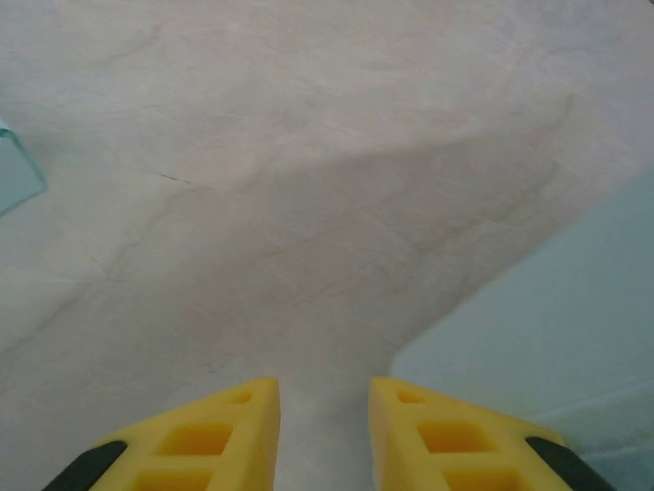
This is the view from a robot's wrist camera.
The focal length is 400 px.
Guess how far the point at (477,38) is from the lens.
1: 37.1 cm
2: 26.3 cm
1
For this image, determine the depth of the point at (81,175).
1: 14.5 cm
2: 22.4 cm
2
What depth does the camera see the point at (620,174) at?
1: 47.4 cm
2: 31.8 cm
2
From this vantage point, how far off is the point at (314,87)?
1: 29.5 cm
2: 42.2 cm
1
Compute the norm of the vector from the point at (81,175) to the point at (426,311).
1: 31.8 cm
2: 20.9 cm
2
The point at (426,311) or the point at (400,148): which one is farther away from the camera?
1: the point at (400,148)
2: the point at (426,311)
1
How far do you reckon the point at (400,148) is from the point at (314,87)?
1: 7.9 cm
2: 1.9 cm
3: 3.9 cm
1
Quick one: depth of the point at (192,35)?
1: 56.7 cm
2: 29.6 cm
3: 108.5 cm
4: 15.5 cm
2
